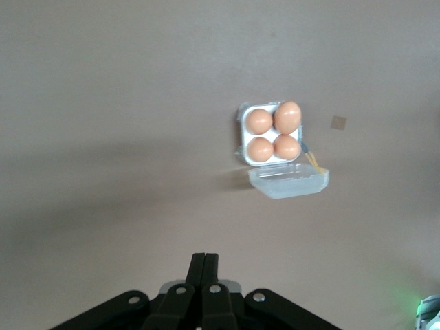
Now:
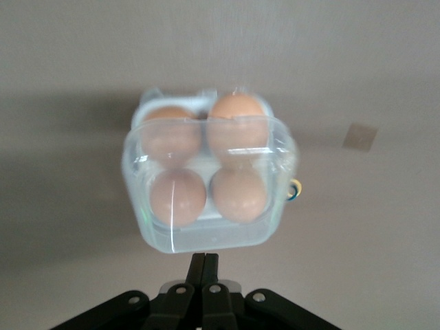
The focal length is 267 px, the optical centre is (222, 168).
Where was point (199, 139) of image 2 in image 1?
[272, 121]
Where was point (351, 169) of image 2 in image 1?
[336, 139]
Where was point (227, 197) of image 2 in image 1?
[283, 147]
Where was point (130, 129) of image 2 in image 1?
[232, 122]
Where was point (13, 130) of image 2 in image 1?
[181, 124]
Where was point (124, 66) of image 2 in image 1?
[232, 93]
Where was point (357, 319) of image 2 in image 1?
[349, 234]
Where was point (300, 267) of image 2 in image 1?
[314, 198]
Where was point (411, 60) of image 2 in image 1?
[358, 84]
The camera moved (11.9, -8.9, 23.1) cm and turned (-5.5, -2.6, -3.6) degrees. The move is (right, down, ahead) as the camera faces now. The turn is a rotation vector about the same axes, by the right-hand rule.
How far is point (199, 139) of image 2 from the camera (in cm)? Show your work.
Match in image 1: (272, 121)
Lens distortion: small
Corrected for the turn = (272, 121) rotated by (5.5, 2.6, 3.6) degrees = (290, 97)
Parallax in x = 290 − 199 = 91 px
Pixels from centre = 290 − 222 = 68 px
Depth = (focal length × move right − pixels from centre × move ahead) ÷ parallax = (267 × 11.9 − 68 × 23.1) ÷ 91 = (3177.3 − 1570.8) ÷ 91 = 1606.5 ÷ 91 = 17.7 cm
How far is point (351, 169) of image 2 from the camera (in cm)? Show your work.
Match in image 1: (336, 139)
Lens distortion: small
Corrected for the turn = (336, 139) rotated by (5.5, 2.6, 3.6) degrees = (355, 120)
Parallax in y = 120 − 169 = -49 px
Pixels from centre = 120 − 168 = -48 px
Depth = (focal length × move down − pixels from centre × move ahead) ÷ parallax = (267 × (-8.9) − (-48) × 23.1) ÷ (-49) = (-2376.3 − (-1108.8)) ÷ (-49) = -1267.5 ÷ (-49) = 25.9 cm
